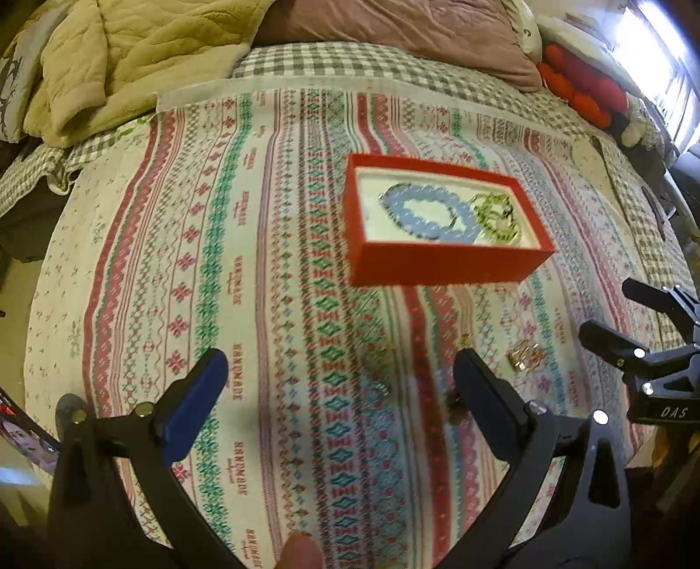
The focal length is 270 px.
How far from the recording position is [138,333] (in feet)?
0.576

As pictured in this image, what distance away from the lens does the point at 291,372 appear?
17.2 centimetres

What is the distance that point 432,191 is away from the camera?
0.691 ft

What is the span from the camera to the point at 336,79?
12.11 inches

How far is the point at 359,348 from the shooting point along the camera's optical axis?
184 millimetres

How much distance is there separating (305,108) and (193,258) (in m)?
0.244

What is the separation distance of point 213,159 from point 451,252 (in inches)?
10.42

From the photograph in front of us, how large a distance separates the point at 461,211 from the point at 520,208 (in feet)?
0.268

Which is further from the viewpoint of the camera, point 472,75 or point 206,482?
point 472,75

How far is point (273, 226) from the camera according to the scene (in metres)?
0.219

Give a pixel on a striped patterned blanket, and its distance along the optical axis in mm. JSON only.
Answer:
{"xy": [271, 272], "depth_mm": 201}

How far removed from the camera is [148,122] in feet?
0.898

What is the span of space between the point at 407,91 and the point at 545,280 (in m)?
0.313

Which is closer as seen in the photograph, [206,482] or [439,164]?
[206,482]

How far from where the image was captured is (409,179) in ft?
0.710

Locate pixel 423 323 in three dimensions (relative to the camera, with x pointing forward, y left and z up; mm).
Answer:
(197, -65, -36)

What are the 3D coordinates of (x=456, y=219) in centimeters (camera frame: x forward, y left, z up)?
(20.2, -9.6, 4.6)

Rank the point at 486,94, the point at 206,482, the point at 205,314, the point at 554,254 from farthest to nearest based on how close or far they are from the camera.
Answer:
the point at 486,94 → the point at 554,254 → the point at 205,314 → the point at 206,482
